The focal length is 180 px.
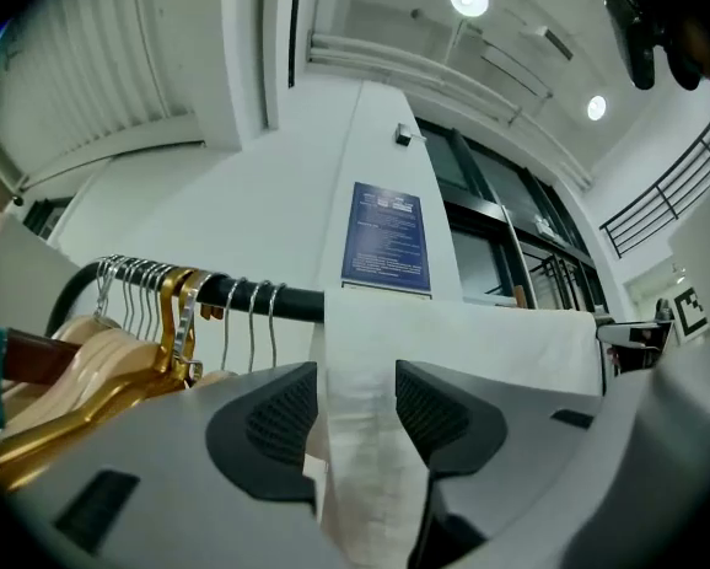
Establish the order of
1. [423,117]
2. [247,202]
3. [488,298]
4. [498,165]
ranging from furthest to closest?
[498,165], [423,117], [488,298], [247,202]

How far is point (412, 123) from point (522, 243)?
148.5 centimetres

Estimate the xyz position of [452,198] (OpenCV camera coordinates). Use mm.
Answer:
(749, -653, 1240)

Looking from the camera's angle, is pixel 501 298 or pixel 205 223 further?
pixel 501 298

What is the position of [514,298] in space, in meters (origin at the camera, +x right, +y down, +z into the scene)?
(1.211, 0.121, 1.167)

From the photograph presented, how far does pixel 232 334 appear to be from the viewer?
0.440 metres

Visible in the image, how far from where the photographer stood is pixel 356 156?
0.816 metres

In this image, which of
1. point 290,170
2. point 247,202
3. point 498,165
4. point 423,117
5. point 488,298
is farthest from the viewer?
point 498,165

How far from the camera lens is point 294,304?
0.409 feet

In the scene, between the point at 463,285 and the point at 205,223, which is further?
the point at 463,285

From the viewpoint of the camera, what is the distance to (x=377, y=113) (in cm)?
113.1

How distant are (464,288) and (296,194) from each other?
3.846 feet

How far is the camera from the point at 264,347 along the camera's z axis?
0.447 m

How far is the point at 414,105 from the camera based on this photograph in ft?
6.196

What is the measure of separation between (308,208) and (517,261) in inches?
62.32

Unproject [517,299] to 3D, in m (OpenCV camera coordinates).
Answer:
(0.558, 0.059, 0.519)

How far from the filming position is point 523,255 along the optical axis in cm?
136.8

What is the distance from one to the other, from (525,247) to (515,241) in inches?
12.62

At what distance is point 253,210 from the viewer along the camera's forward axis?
0.601m

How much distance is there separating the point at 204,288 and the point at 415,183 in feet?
3.101

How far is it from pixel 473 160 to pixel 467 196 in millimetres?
1000

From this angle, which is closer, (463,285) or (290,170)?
(290,170)

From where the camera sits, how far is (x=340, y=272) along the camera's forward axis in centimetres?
56.2
